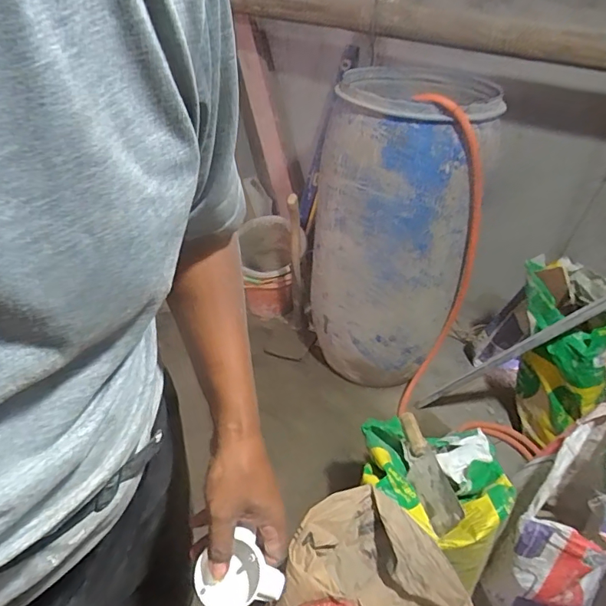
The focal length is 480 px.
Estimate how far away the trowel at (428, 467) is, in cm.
103.0
